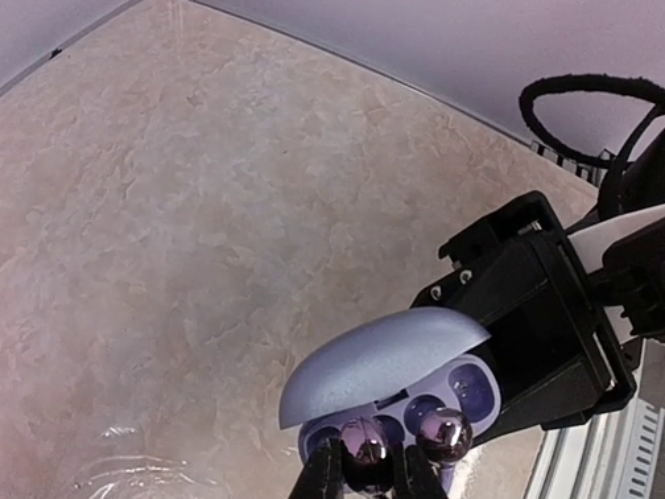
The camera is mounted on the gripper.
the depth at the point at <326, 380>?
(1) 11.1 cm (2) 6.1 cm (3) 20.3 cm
1

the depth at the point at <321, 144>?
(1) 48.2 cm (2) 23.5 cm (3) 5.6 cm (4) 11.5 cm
1

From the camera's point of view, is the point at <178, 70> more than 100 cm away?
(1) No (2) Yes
1

